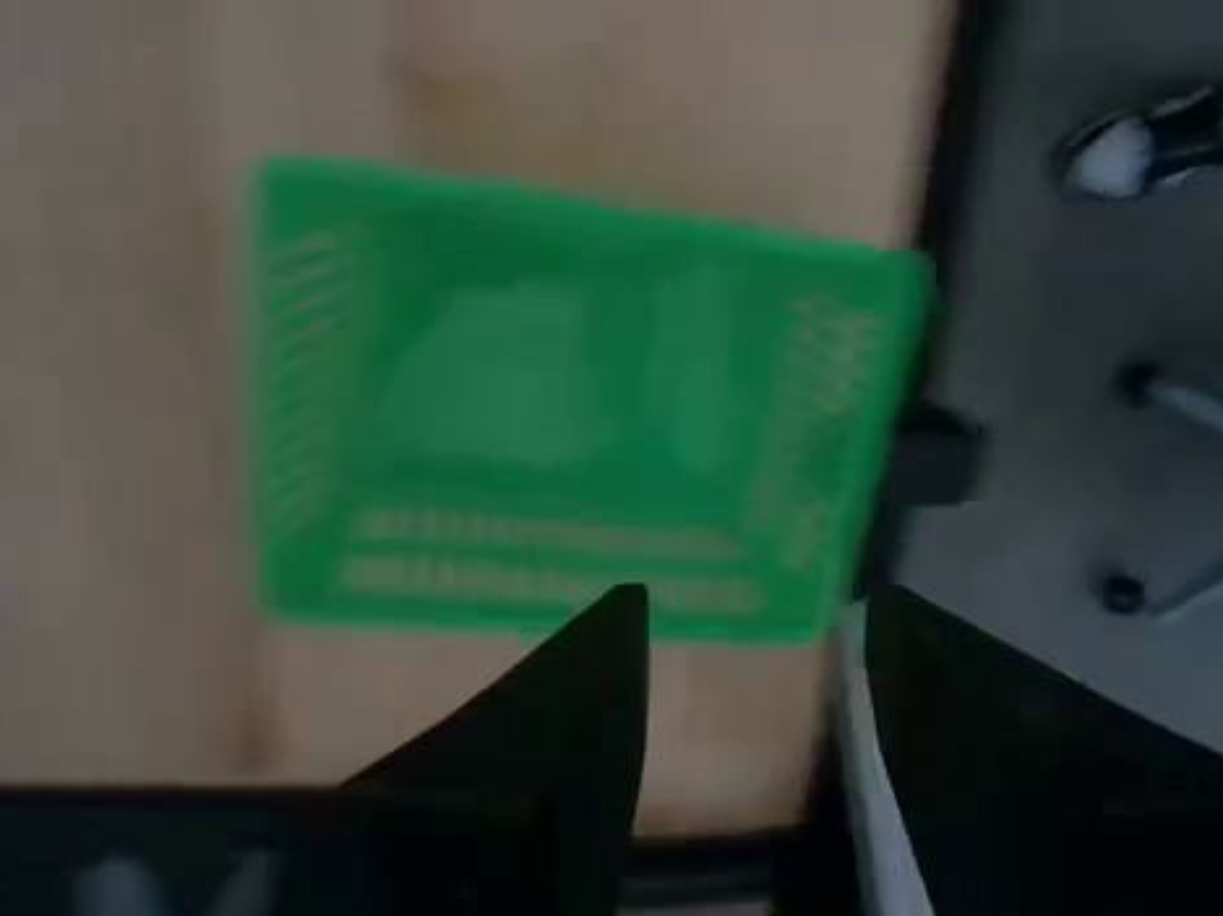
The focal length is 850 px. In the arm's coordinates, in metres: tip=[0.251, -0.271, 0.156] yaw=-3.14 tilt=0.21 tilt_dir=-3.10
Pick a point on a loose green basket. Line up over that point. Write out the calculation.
Loose green basket: pixel (582, 392)
Going straight down, the gripper lands at: (615, 367)
Error right in the picture ≈ -0.011 m
Error up in the picture ≈ -0.008 m
Picture right, in the arm's axes = (cos(yaw), sin(yaw)) = (cos(-3.14), sin(-3.14)) = (-1.000, -0.002)
Picture up, in the arm's axes = (-sin(yaw), cos(yaw)) = (0.002, -1.000)
Move = error right × picture right + error up × picture up = -0.011 × (-1.000, -0.002) + (-0.008) × (0.002, -1.000) = (0.011, 0.008) m
Target = tip + move = (0.251, -0.271) + (0.011, 0.008) = (0.262, -0.263) m
Length of the move = √(0.011² + 0.008²) = 0.014 m
Lined up already (within 0.02 m)? 0.014 < 0.02, so yes
